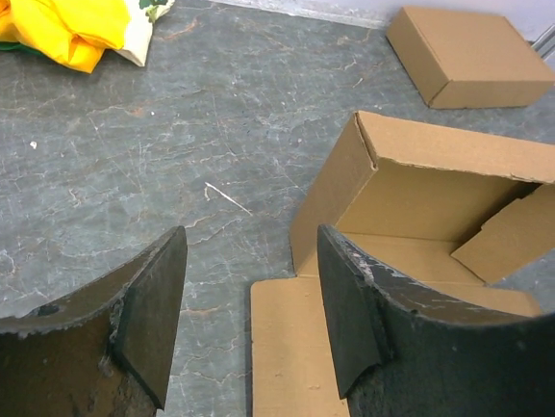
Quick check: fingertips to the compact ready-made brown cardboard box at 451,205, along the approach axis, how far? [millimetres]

174 mm.

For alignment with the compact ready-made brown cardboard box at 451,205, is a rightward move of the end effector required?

Yes.

